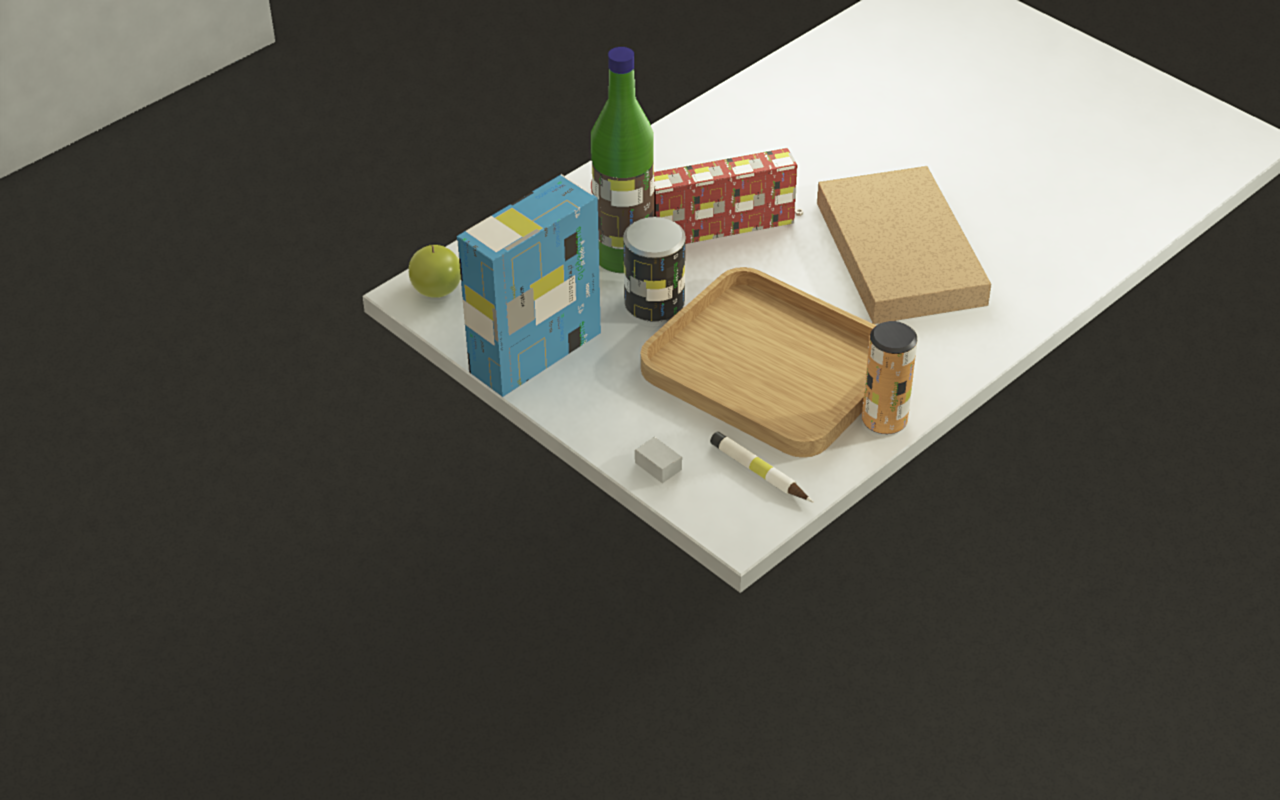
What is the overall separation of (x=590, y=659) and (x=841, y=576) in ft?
1.32

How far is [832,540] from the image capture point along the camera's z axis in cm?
307.7

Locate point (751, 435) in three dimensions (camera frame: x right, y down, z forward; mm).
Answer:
(128, 41, 2322)

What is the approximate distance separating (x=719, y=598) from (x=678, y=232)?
76.6 cm

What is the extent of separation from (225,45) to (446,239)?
71.3cm

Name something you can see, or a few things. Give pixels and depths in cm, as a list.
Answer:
- tray [764,361]: 240.8 cm
- box [729,195]: 253.5 cm

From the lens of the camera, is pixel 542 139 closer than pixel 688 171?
No

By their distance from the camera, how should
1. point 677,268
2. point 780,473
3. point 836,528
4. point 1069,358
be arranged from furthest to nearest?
1. point 1069,358
2. point 836,528
3. point 677,268
4. point 780,473

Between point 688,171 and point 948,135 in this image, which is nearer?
point 688,171

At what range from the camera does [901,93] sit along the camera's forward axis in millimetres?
2803

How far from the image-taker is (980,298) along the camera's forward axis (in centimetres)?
246.9

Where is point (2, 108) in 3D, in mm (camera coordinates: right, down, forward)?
(-1150, -526, 3653)

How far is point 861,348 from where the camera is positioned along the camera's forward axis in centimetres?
242.4

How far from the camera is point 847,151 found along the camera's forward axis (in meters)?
2.71

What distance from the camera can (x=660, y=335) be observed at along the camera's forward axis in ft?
7.90

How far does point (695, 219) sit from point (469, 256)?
0.39 metres

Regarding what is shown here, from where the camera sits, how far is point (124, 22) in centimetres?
375.1

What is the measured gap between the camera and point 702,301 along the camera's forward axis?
246.2 centimetres
